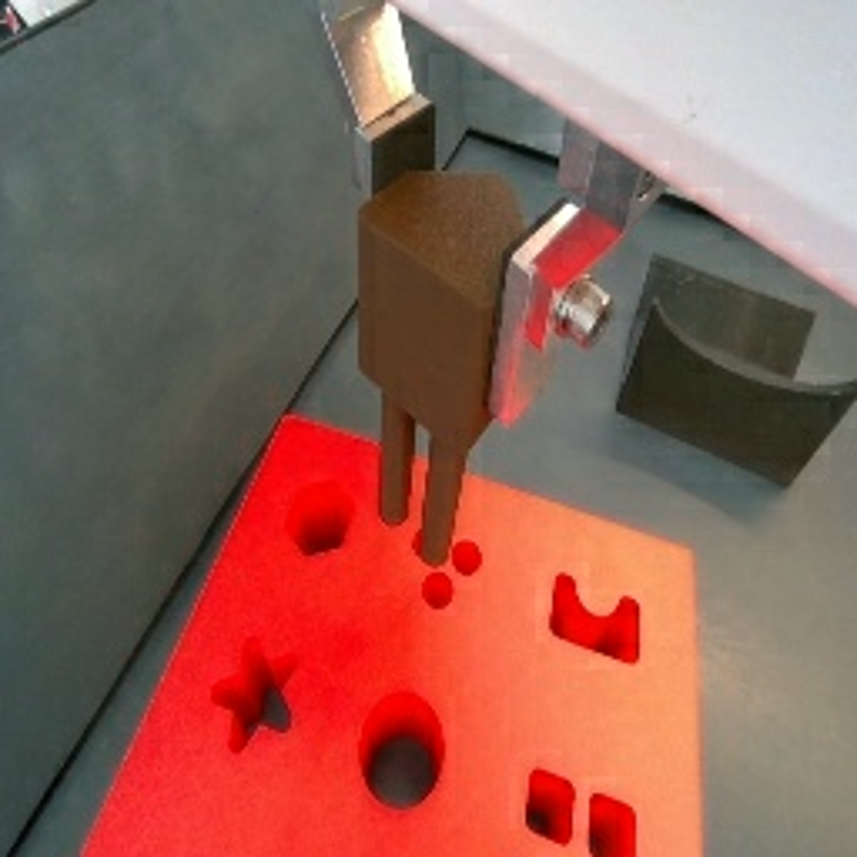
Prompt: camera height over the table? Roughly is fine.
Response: Approximately 28 cm.

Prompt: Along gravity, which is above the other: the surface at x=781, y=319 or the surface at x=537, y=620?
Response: The surface at x=537, y=620.

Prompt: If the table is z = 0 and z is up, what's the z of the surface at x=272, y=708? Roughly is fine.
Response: Approximately 0 cm.

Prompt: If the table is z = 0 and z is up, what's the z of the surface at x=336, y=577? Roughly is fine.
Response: Approximately 5 cm.

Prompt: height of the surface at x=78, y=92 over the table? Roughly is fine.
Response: Approximately 14 cm.

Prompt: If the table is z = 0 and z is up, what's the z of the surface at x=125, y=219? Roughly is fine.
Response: Approximately 10 cm.

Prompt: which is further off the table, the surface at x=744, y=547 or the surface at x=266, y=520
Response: The surface at x=266, y=520.

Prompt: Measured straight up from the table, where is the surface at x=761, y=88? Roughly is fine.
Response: Approximately 26 cm.

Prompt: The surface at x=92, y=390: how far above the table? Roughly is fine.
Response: Approximately 7 cm.

